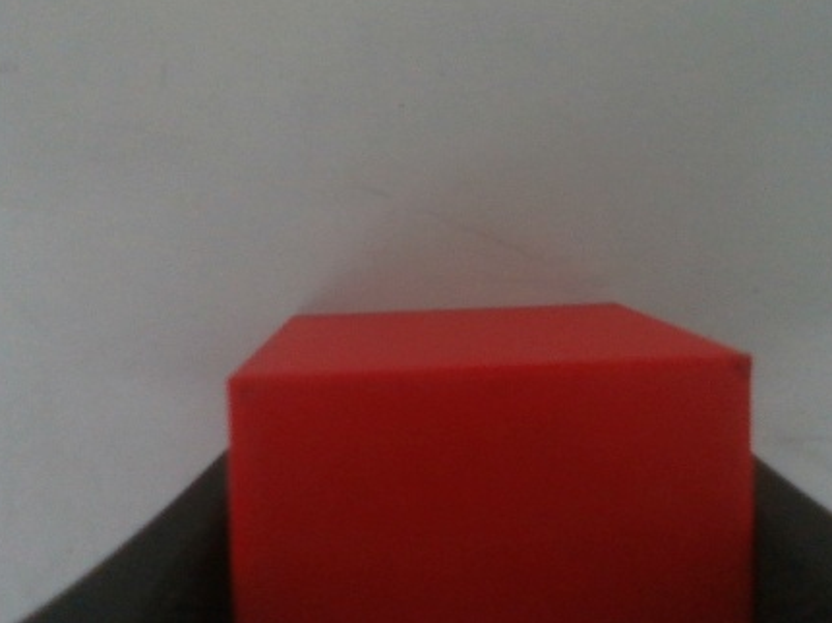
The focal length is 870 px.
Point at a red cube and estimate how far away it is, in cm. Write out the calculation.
Pixel: (490, 455)
Edge pixels: (229, 466), (751, 466)
Apparent span = 751 − 229 = 522 px
Real span ≈ 5.5 cm
Distance from the camera = focal length × real span / apparent span = 870 × 5.5 / 522 = 9.2 cm
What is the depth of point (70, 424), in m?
0.134
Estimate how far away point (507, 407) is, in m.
0.091
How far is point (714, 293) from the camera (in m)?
0.140
